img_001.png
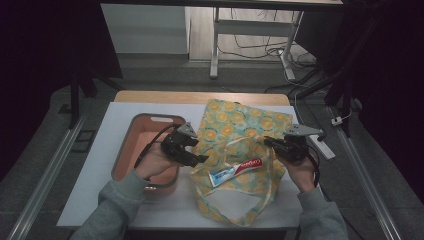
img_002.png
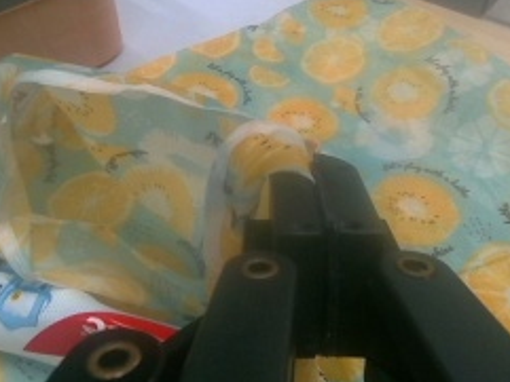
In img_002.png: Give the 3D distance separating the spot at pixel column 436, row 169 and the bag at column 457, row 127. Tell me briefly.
About 0.034 m.
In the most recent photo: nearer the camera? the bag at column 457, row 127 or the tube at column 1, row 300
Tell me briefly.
The closer one is the tube.
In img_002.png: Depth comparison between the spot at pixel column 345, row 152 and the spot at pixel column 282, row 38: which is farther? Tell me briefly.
Farther: the spot at pixel column 282, row 38
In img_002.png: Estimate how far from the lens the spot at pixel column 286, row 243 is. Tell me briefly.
I'd say 0.080 m.
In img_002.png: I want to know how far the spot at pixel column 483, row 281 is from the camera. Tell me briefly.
It's 0.215 m away.
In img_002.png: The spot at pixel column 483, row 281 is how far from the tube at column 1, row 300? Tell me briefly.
It's about 0.222 m.
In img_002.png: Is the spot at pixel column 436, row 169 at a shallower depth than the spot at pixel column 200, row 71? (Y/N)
Y
